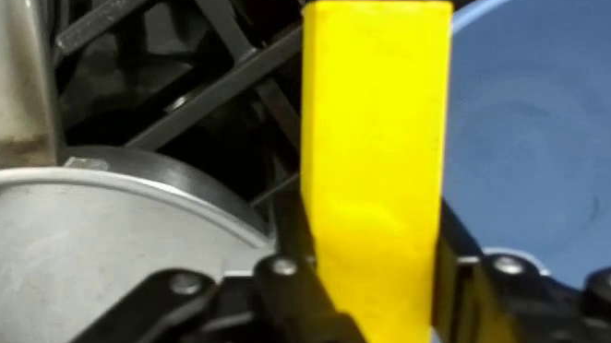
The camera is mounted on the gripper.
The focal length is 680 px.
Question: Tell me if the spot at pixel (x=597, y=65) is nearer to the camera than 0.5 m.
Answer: yes

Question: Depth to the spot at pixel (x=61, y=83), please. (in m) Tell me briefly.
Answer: Estimated at 0.275 m.

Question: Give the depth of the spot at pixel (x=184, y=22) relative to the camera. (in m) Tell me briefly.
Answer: The spot at pixel (x=184, y=22) sits about 0.272 m away.

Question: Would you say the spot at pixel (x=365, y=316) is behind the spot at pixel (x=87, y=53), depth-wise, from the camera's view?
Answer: no

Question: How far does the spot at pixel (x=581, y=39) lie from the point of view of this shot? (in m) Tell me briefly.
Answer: The spot at pixel (x=581, y=39) sits about 0.262 m away.

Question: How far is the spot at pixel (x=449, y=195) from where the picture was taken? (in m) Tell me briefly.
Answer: About 0.297 m from the camera.

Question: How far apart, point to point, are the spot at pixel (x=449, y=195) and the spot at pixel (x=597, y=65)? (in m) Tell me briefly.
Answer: My estimate is 0.076 m.

